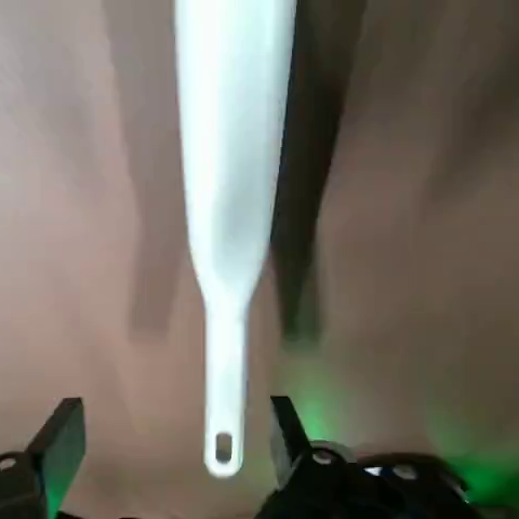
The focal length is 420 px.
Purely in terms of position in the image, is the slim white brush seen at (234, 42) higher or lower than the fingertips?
In the image, the slim white brush seen at (234, 42) appears higher than the fingertips.

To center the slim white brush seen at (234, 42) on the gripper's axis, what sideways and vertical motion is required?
It's 20 millimeters right and 133 millimeters up.

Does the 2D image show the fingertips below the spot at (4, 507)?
No.

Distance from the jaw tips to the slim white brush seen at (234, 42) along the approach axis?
That'd be 9 millimeters.

